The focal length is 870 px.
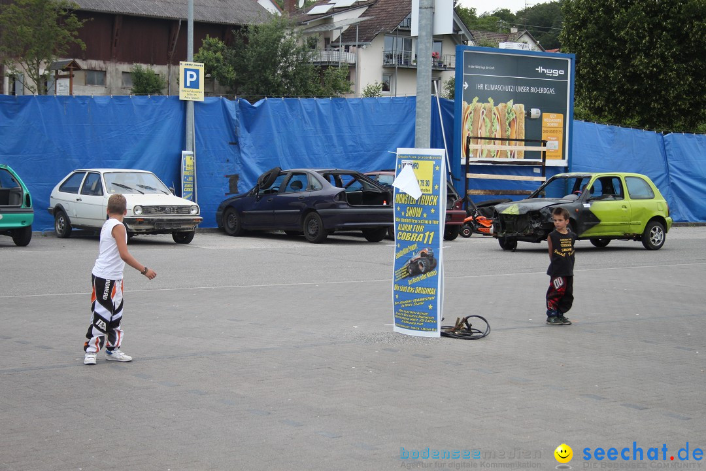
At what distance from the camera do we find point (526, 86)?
2542 centimetres

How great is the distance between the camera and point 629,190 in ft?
62.4

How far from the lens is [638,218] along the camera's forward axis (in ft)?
62.1

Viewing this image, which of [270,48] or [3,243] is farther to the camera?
[270,48]

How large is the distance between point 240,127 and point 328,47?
5150 cm

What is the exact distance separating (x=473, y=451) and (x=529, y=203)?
13.2m

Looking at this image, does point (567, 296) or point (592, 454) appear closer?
point (592, 454)

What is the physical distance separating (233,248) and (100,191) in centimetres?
309

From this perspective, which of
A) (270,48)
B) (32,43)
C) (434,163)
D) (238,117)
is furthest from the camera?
(270,48)

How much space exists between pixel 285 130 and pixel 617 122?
832 inches

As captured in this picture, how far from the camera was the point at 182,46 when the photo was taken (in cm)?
6006

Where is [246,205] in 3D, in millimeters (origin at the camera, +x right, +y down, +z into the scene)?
(-2525, -718, 20547)

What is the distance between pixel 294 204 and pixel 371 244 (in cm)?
195

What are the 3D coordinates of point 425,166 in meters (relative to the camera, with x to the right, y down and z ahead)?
(0.71, -0.68, 8.52)

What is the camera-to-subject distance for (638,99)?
3759cm

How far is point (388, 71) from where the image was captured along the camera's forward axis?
72.1m

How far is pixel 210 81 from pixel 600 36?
3082cm

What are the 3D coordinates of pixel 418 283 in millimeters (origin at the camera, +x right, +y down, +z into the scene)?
(653, 478, 8648)

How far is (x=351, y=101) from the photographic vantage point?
23.8 m

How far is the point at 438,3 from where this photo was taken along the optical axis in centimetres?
900

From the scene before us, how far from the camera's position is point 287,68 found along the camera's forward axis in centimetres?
5941

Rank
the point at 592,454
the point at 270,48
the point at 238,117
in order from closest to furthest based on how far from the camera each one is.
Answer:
the point at 592,454, the point at 238,117, the point at 270,48

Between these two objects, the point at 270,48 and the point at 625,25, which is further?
the point at 270,48
